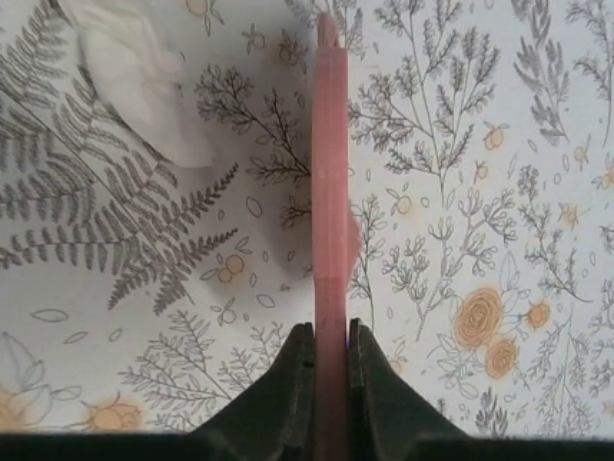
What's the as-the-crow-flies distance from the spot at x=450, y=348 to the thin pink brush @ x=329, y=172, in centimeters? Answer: ~21.2 centimeters
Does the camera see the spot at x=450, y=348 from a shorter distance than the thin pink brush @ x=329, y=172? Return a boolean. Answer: false
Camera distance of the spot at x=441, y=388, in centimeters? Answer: Roughly 33.2 centimeters.
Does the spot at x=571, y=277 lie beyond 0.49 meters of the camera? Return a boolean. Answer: false
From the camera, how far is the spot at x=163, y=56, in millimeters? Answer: It's roughly 219 millimeters from the lens.
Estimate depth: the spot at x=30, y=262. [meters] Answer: About 0.213 meters.
